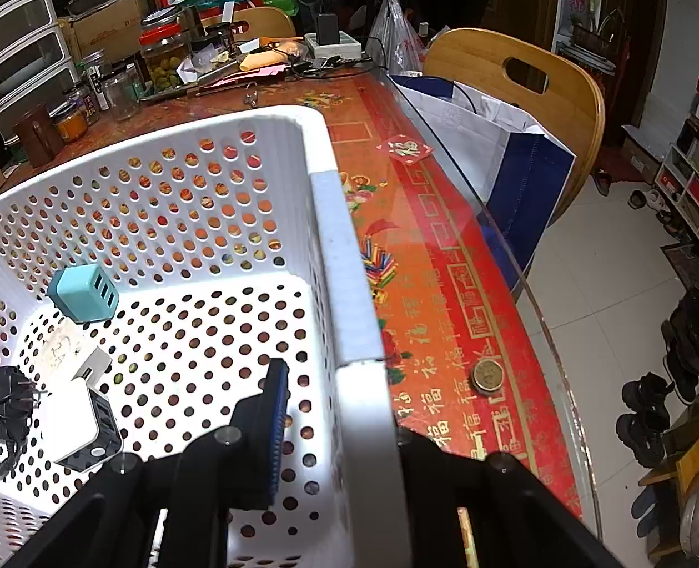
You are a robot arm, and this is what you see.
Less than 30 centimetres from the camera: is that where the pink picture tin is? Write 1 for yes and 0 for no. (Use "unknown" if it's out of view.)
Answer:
unknown
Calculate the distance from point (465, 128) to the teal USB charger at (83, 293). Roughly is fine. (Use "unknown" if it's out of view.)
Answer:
Somewhere around 50 centimetres.
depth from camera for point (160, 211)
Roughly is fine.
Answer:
Looks like 18 centimetres.
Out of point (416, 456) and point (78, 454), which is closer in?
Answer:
Closer: point (416, 456)
